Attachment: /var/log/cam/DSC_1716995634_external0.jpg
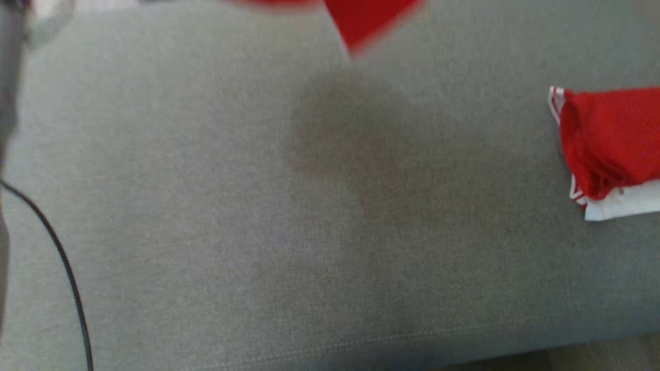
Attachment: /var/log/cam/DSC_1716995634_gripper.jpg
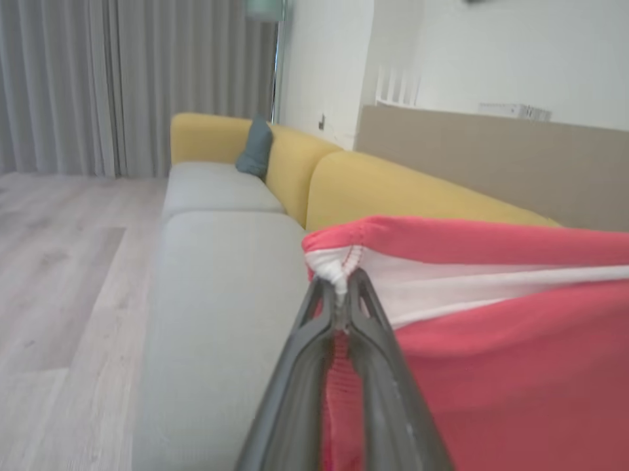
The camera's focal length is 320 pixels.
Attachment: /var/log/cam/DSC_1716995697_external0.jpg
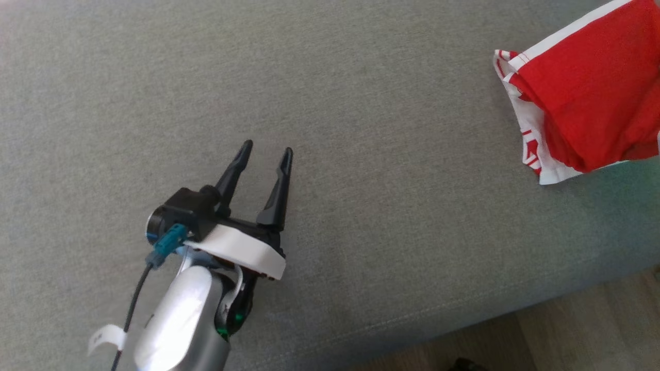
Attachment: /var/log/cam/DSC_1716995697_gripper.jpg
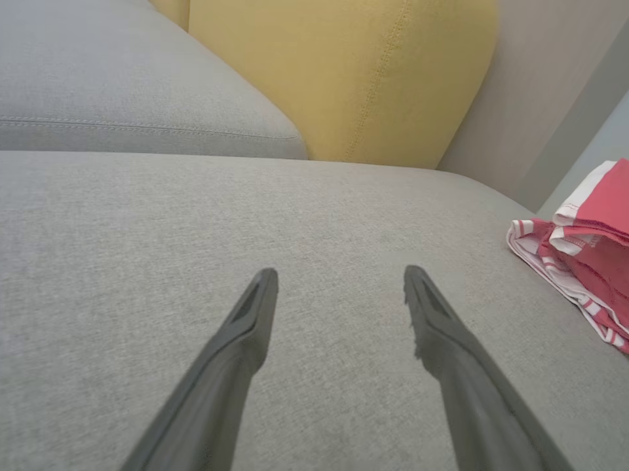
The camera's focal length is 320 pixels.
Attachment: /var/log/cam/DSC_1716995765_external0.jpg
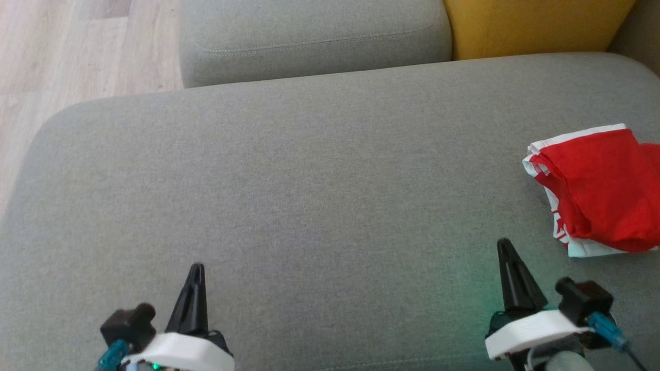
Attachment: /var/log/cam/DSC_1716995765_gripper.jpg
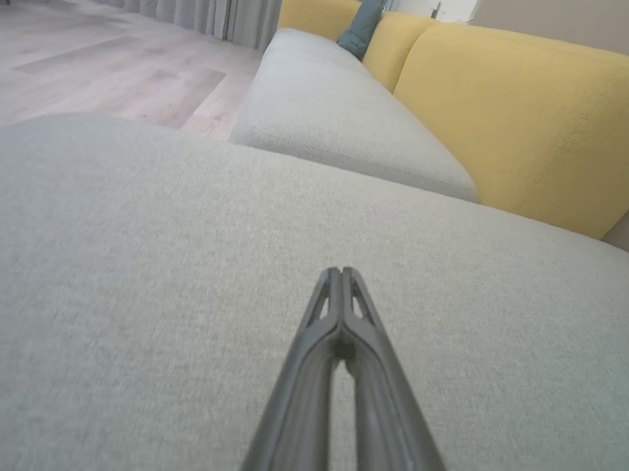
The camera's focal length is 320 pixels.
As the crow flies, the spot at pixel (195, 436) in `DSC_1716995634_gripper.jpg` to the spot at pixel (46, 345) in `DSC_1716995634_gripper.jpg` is 91.0 centimeters.
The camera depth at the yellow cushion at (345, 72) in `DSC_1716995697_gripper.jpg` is 56.6 centimeters.
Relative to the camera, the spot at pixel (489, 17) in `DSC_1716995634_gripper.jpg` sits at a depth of 124.6 centimeters.
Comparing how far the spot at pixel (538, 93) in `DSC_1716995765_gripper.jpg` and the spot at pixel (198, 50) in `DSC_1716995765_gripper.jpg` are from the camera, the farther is the spot at pixel (198, 50) in `DSC_1716995765_gripper.jpg`.
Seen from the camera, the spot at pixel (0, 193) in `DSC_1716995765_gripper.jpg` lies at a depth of 25.0 centimeters.
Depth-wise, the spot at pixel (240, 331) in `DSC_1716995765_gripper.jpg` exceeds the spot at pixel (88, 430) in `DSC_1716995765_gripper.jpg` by 5.5 centimeters.
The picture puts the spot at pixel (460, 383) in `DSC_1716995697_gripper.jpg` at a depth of 6.4 centimeters.
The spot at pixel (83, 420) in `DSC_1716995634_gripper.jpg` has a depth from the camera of 83.5 centimeters.
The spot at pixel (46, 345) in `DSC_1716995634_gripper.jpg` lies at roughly 106.6 centimeters from the camera.
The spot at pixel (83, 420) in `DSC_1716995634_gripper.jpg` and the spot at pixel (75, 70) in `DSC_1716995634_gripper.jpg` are 306.9 centimeters apart.
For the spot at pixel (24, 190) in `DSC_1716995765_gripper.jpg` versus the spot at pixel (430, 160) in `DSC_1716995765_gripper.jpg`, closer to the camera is the spot at pixel (24, 190) in `DSC_1716995765_gripper.jpg`.
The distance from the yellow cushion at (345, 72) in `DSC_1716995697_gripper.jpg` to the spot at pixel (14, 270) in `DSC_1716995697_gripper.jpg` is 54.6 centimeters.
